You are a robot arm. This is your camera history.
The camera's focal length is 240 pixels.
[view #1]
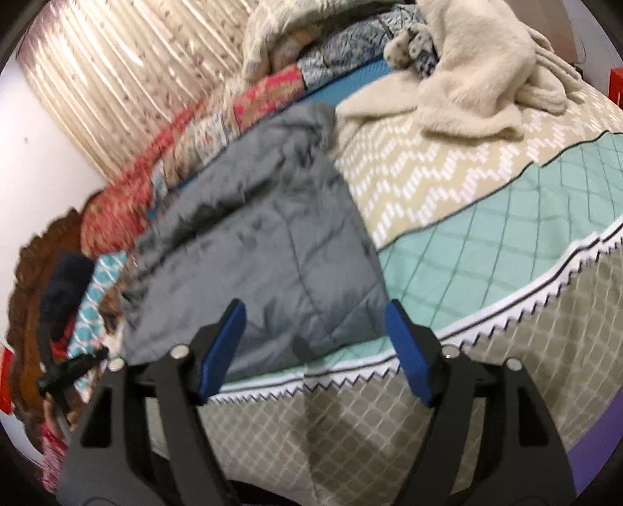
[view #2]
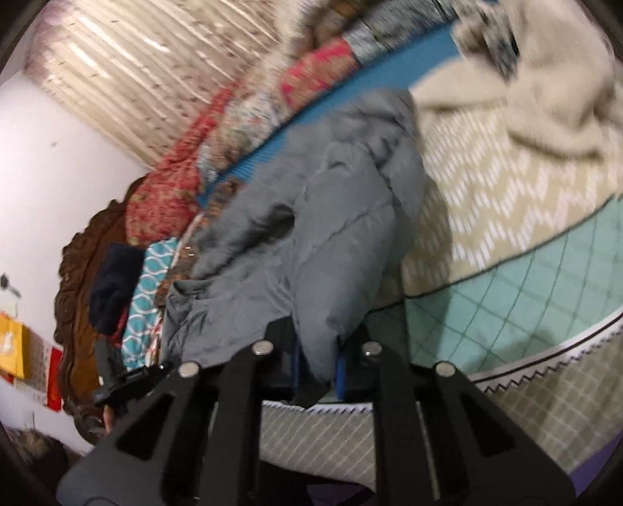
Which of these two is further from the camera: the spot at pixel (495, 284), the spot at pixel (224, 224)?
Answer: the spot at pixel (224, 224)
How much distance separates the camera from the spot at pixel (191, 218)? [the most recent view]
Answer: roughly 98.5 cm
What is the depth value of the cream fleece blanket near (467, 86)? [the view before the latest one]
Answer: roughly 16.6 cm
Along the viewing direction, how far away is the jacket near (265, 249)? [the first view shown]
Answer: roughly 21.0 cm
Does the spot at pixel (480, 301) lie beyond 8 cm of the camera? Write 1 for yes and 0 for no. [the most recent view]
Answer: 1
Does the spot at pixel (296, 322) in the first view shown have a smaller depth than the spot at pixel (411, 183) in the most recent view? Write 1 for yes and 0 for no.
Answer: 1
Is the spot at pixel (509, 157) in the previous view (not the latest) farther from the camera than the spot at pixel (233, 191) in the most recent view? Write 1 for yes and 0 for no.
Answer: 0
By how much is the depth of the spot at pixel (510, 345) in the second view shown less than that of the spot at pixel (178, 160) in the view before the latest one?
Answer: 59.6 cm
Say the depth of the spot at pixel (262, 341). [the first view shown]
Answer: roughly 16.6 cm
